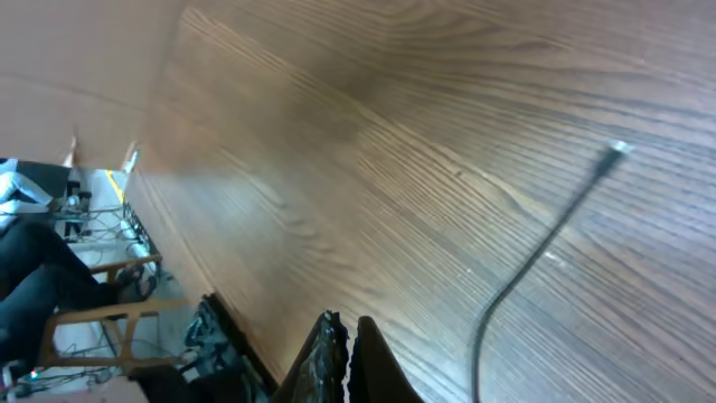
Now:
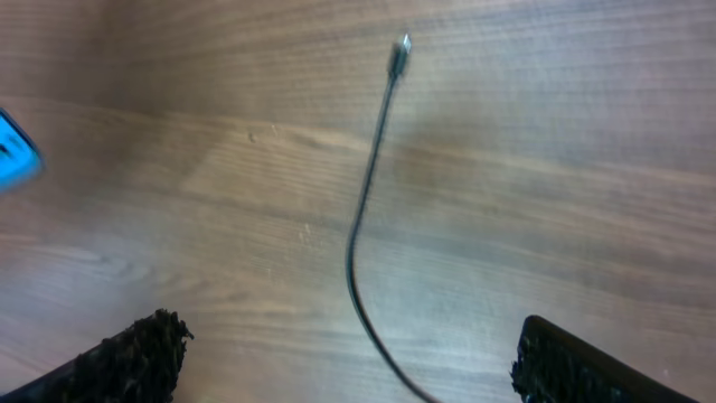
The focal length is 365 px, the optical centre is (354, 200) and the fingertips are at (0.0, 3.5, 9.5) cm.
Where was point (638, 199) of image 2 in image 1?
out of view
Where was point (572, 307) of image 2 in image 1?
out of view
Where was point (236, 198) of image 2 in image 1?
[417, 215]
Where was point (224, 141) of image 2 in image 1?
[432, 166]
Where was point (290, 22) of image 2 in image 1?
[548, 98]
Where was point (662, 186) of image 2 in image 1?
out of view
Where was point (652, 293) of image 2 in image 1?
out of view
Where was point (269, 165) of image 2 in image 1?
[462, 204]
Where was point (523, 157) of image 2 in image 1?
out of view
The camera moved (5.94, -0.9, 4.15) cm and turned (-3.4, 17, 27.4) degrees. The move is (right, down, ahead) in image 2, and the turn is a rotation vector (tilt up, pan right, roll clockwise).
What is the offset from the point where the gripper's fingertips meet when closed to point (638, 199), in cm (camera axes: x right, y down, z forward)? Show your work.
In image 1: out of view, so can't triangulate
Depth by eye: about 23.6 cm
Right of the camera: about 18.6 cm
Down from the camera: about 0.0 cm
From the fingertips = (right, down, depth) - fingertips = (18.6, 0.0, 23.6) - (0.0, 3.5, 9.5) = (18.6, -3.5, 14.1) cm
Between the fingers? no
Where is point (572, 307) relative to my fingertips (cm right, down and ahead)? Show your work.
In image 1: out of view, so can't triangulate
Depth by eye: about 26.3 cm
Right of the camera: about 15.9 cm
Down from the camera: about 7.8 cm
From the fingertips = (right, down, depth) - fingertips = (15.9, 7.8, 26.3) - (0.0, 3.5, 9.5) = (15.9, 4.3, 16.8) cm
Between the fingers? no
